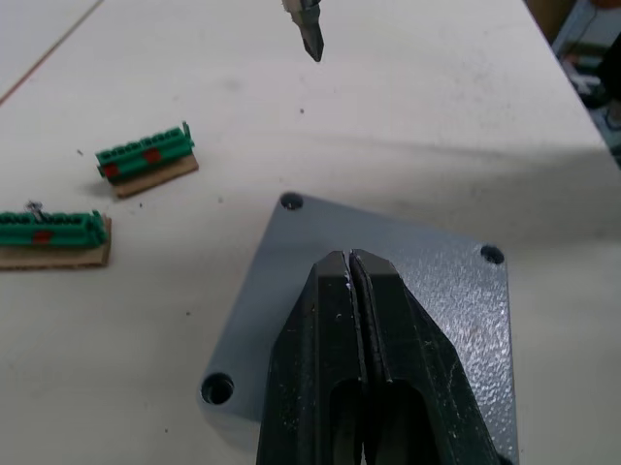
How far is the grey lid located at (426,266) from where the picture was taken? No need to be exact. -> From where the picture was taken, the grey lid located at (426,266) is about 11 cm away.
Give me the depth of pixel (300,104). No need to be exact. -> As far as I can tell, pixel (300,104) is 25 cm from the camera.
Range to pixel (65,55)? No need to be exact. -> In this image, the depth of pixel (65,55) is roughly 27 cm.
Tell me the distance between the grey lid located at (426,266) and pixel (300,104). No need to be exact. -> The real-world distance between the grey lid located at (426,266) and pixel (300,104) is approximately 17 cm.
